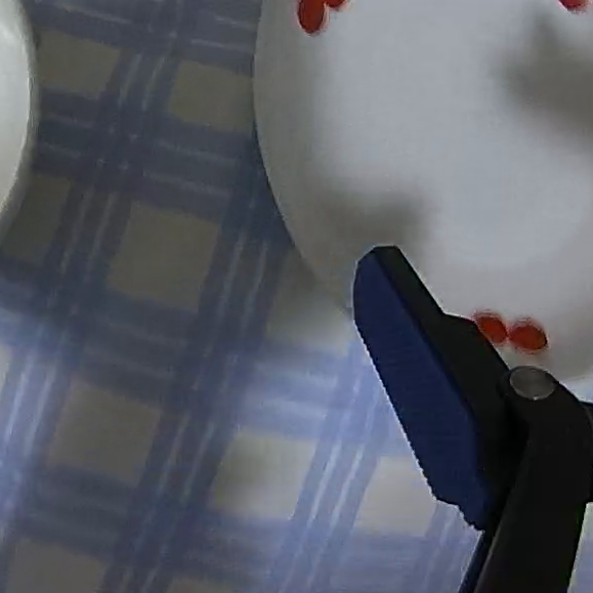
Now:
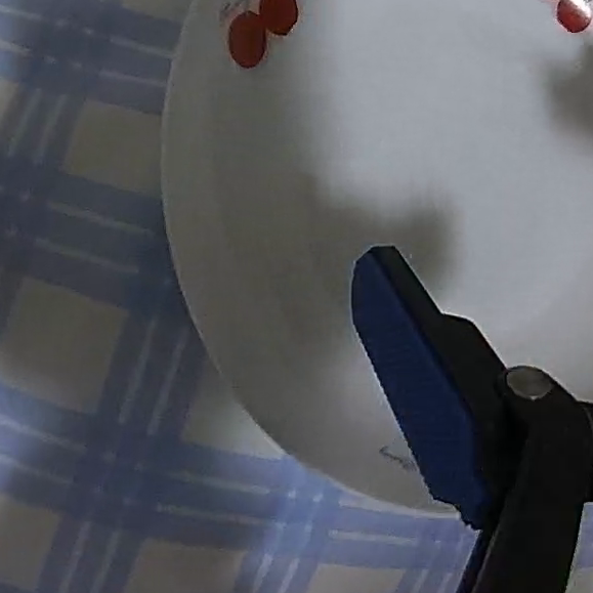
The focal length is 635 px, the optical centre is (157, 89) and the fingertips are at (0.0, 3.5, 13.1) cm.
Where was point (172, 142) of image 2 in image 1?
[262, 83]
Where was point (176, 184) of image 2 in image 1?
[266, 115]
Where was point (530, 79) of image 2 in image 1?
[535, 47]
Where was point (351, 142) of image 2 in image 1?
[393, 96]
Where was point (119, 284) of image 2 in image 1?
[214, 204]
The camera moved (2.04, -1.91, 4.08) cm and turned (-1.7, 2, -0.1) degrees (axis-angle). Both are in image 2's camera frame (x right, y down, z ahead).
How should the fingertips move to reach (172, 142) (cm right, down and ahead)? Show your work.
Match in image 1: (262, 83)
Lens distortion: small
Corrected for the turn = (262, 83) rotated by (1.7, -2, 0.1) degrees = (239, 64)
Shift in y = 64 - 142 = -78 px
Pixels from centre = 64 - 89 = -25 px
Depth = (focal length * move down - pixels from centre * move ahead) / shift = (635 * (-1.91) - (-25) * 4.08) / (-78) = (-1212.85 - (-102)) / (-78) = -1110.85 / (-78) = 14.2 cm
Right of the camera = (x - centre x) * depth / focal length = (172 - 157) * 14.2 / 635 = 0.3 cm
Down from the camera = (y - centre y) * depth / focal length = (142 - 89) * 14.2 / 635 = 1.2 cm
From the fingertips = (right, down, depth) - fingertips = (0.3, 1.2, 14.2) - (0.0, 3.5, 13.1) = (0.3, -2.3, 1.1) cm
Between the fingers? no
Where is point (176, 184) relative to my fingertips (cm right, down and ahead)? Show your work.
Match in image 1: (266, 115)
Lens distortion: small
Corrected for the turn = (266, 115) rotated by (1.7, -2, 0.1) degrees = (243, 96)
Shift in y = 96 - 184 = -88 px
Pixels from centre = 96 - 89 = 7 px
Depth = (focal length * move down - pixels from centre * move ahead) / shift = (635 * (-1.91) - 7 * 4.08) / (-88) = (-1212.85 - 28.56) / (-88) = -1241.41 / (-88) = 14.1 cm
Right of the camera = (x - centre x) * depth / focal length = (176 - 157) * 14.1 / 635 = 0.4 cm
Down from the camera = (y - centre y) * depth / focal length = (184 - 89) * 14.1 / 635 = 2.1 cm
From the fingertips = (right, down, depth) - fingertips = (0.4, 2.1, 14.1) - (0.0, 3.5, 13.1) = (0.4, -1.4, 1.0) cm
Between the fingers? maybe
